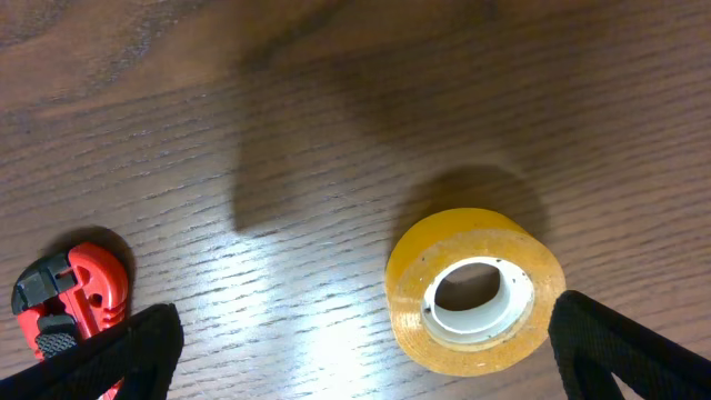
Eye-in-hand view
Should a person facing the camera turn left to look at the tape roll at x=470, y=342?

yes

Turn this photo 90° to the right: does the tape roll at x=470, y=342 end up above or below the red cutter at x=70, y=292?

below

